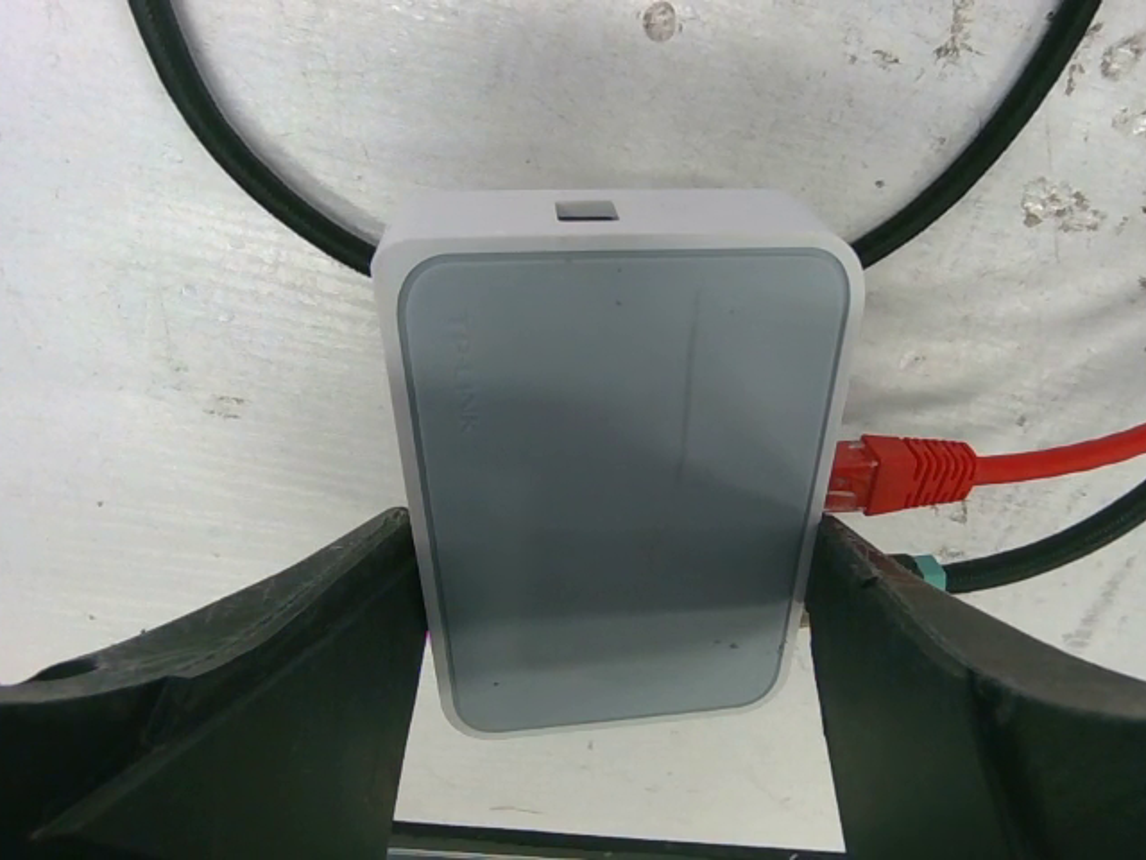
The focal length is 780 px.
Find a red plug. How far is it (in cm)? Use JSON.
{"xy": [896, 473], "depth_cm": 14.4}
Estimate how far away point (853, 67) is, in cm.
16.0
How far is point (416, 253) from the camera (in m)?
0.101
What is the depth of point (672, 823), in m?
0.262
